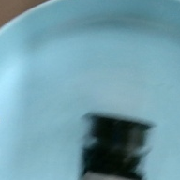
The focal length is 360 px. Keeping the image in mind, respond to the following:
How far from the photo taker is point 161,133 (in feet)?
0.629

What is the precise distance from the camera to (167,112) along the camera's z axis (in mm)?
192

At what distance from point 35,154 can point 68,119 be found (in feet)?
0.084

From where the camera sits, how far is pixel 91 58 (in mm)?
192

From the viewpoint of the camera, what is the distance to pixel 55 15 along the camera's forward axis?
0.186 meters

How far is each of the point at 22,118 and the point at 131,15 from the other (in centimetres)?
7.6

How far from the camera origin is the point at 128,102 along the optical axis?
192mm

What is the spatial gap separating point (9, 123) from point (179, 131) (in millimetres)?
89

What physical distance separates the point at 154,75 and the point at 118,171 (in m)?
0.055

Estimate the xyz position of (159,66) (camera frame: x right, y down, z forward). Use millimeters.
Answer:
(35, -12, 193)

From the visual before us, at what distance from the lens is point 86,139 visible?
0.185 m

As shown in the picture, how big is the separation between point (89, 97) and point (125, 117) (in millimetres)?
21

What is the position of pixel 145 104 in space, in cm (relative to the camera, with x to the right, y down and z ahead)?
(2.9, 0.8, 19.2)

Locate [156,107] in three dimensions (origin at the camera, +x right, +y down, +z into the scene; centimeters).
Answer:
(3.4, 0.9, 19.2)

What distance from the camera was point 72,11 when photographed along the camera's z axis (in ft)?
0.614

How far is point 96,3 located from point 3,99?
6.8 cm

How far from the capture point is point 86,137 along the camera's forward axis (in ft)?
0.610

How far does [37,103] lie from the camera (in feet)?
0.624
